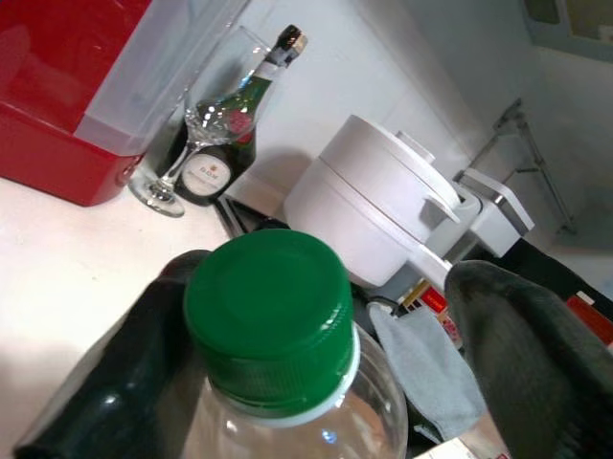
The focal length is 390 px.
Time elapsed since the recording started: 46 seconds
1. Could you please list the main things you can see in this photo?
Capped bottle, stemmed glass, dark liquor bottle, red container, white appliance, grey cloth
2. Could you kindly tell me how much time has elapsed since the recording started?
46 seconds
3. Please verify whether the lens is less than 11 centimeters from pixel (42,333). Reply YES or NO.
NO
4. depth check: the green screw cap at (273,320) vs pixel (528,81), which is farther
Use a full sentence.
Out of the green screw cap at (273,320) and pixel (528,81), the one further from the camera is pixel (528,81).
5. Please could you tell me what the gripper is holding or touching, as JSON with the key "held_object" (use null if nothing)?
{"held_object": "clear bottle with a green cap"}
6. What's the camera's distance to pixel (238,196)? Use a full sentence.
The z-distance from the camera to pixel (238,196) is 60.8 centimeters.
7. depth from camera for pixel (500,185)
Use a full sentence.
From the lens, pixel (500,185) is about 79.1 centimeters away.
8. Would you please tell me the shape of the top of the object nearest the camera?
It is round, like a short cylinder with a flat top.
